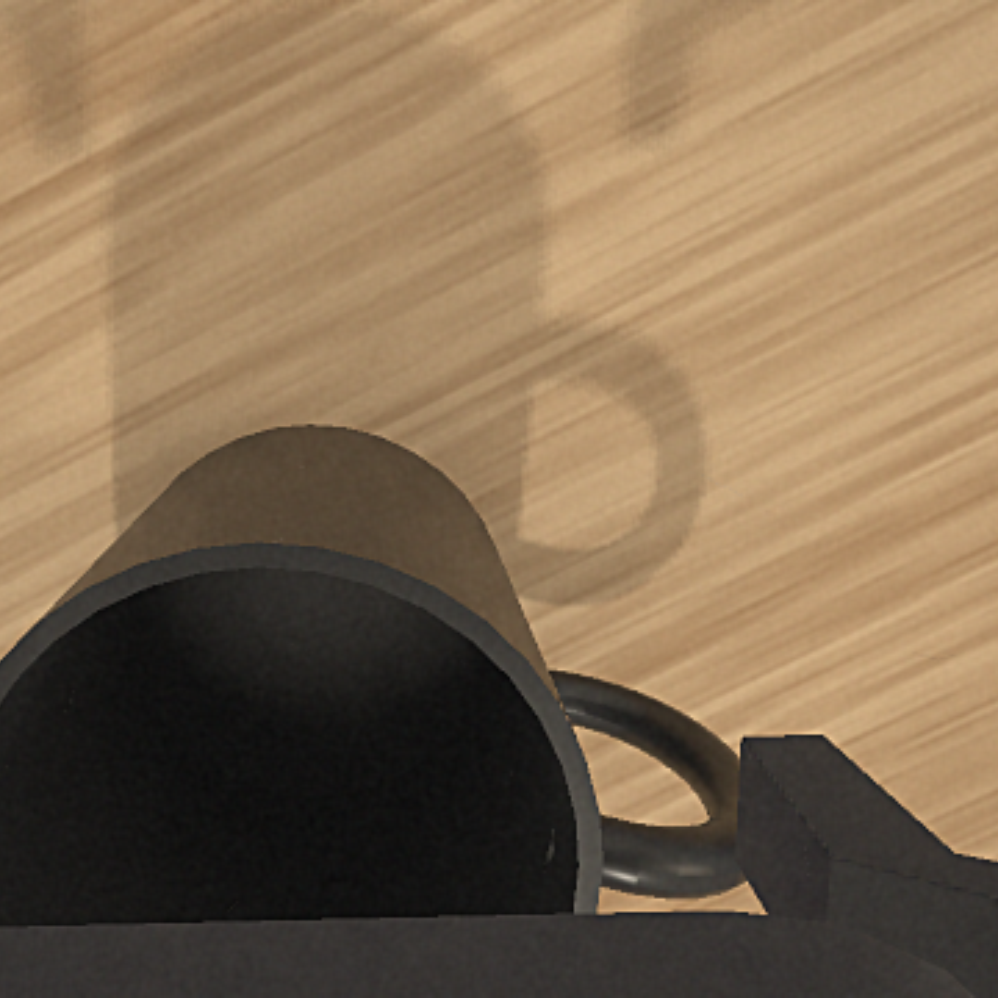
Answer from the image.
> Is the TCP nearer the mug or pixel (408, 195)?
the mug
> Give the two-axis move, ignoring depth, that centers the gripper on pixel (286, 522).
left 3 millimetres; up 28 millimetres
> how far is pixel (286, 522) in front of gripper along the direction its pointing
24 millimetres
